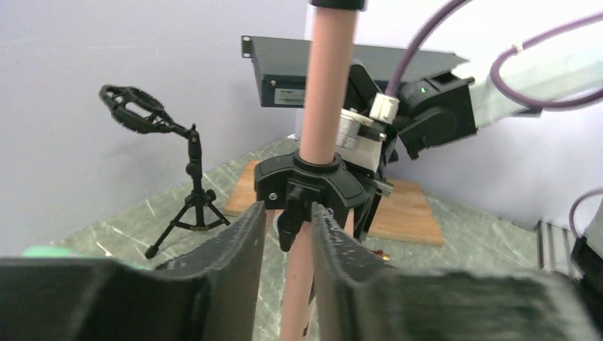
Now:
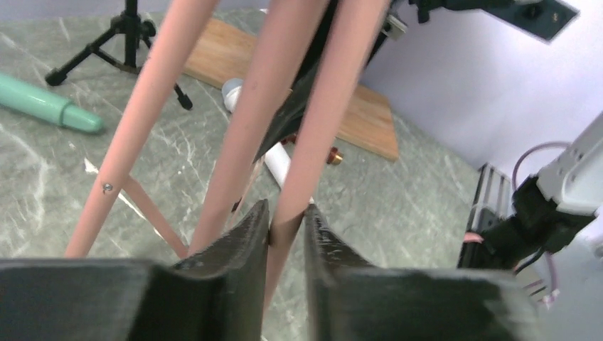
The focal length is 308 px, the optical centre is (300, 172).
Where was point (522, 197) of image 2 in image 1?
[580, 258]
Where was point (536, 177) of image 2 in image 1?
[584, 237]
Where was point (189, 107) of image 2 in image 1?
hidden
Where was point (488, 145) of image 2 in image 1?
[534, 202]
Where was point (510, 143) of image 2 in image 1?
[555, 195]
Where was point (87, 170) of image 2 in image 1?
hidden
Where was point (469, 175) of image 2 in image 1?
[525, 237]
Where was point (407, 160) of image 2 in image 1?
[454, 240]
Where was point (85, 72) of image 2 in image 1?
[170, 239]
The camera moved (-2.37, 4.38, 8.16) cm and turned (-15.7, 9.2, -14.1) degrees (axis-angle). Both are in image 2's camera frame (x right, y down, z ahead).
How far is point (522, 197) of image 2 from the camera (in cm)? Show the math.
Match in image 1: (580, 258)
Lens distortion: small
Without the rotation = (580, 258) rotated by (15.7, -9.2, 14.1) degrees = (474, 217)
Parallax in x = 474 - 522 = -48 px
Pixels from centre = 474 - 300 = 174 px
Depth = (focal length × move right - pixels from centre × move ahead) / parallax = (308 × (-2.37) - 174 × 8.16) / (-48) = (-729.96 - 1419.84) / (-48) = -2149.8 / (-48) = 44.8 cm
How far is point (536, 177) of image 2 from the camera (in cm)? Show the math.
Match in image 1: (584, 237)
Lens distortion: small
Without the rotation = (584, 237) rotated by (15.7, -9.2, 14.1) degrees = (484, 201)
Parallax in x = 484 - 536 = -52 px
Pixels from centre = 484 - 300 = 184 px
Depth = (focal length × move right - pixels from centre × move ahead) / parallax = (308 × (-2.37) - 184 × 8.16) / (-52) = (-729.96 - 1501.44) / (-52) = -2231.4 / (-52) = 42.9 cm
